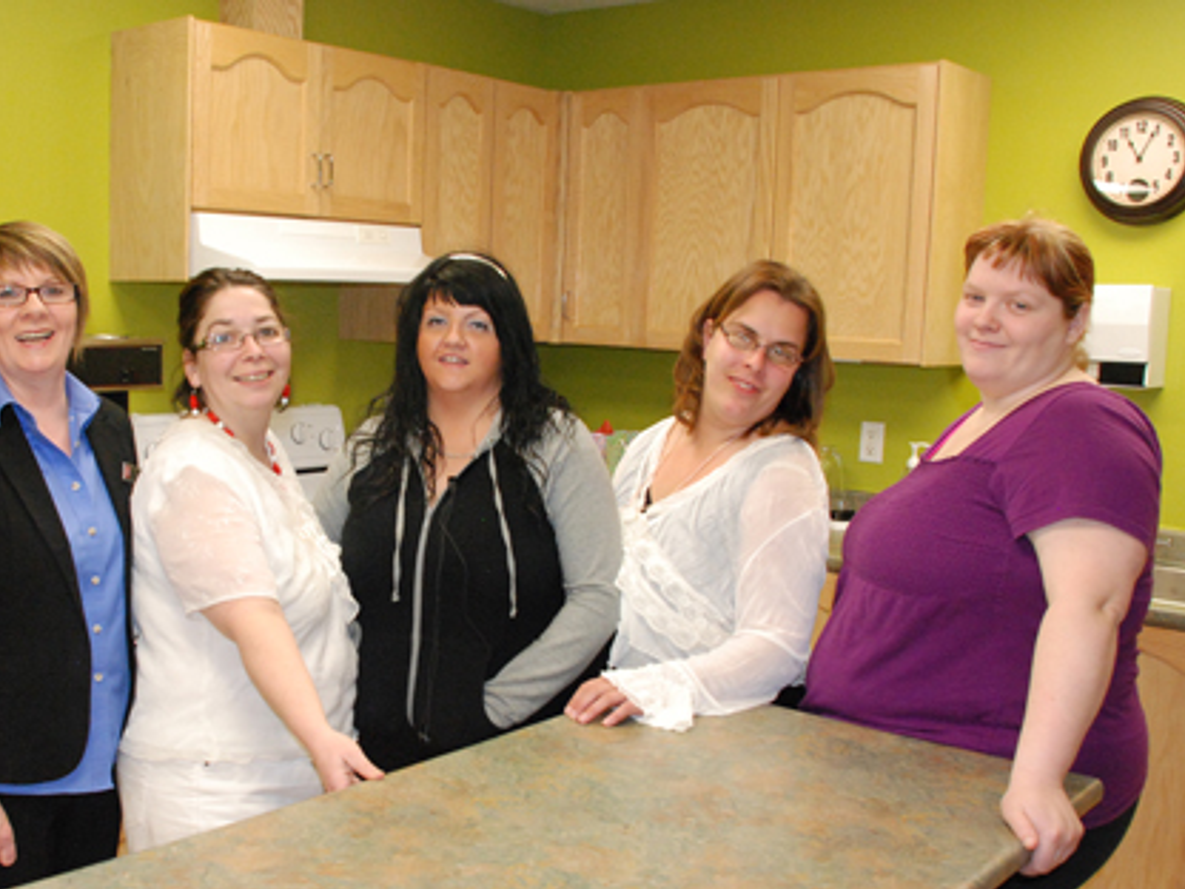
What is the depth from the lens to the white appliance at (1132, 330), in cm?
311.9
